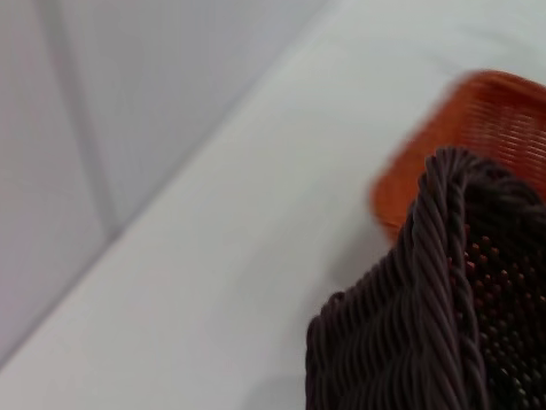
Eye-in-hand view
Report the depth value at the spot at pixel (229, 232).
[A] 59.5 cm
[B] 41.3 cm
A
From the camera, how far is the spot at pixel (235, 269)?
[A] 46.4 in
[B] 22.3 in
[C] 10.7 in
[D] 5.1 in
B
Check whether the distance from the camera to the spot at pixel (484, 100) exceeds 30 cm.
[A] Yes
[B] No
A
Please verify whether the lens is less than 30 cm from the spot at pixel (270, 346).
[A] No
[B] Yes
A
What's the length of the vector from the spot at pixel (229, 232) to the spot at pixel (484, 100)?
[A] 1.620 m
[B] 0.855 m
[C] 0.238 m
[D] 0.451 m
C
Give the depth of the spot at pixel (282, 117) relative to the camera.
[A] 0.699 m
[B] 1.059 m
A
